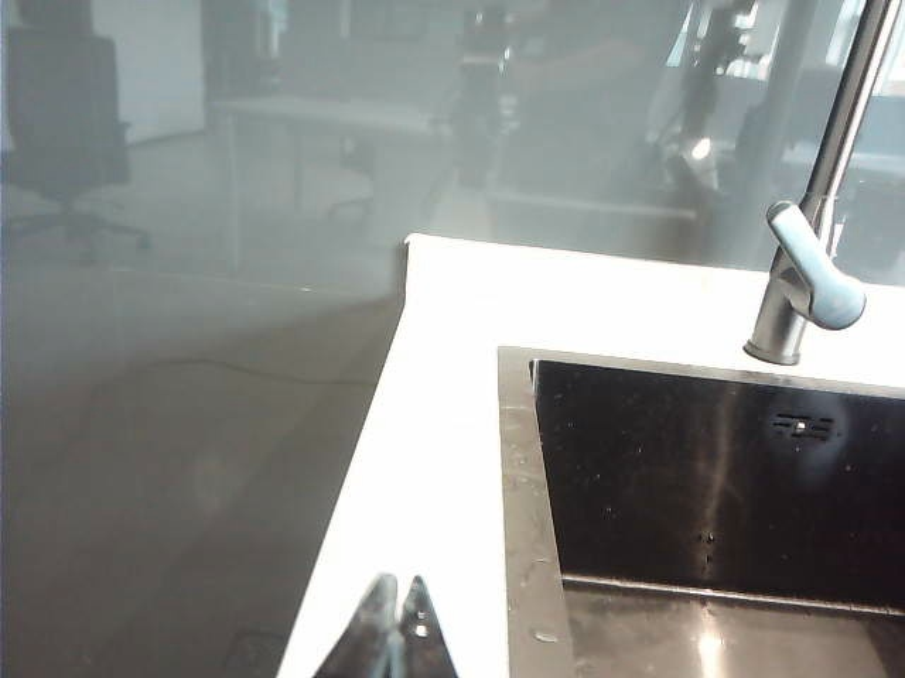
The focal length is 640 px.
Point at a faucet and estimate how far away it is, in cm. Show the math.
Position in the image: (806, 288)
Opposite edges: (798, 360), (854, 35)
Size in pixels = √((854 - 798)² + (360 - 35)²) = 330 px
True size ≈ 25.6 cm
Depth = focal length × true size / size in pixels = 640 × 25.6 / 330 = 49.6 cm
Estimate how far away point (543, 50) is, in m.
0.554
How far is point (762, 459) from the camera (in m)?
0.516
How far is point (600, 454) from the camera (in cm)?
51.7
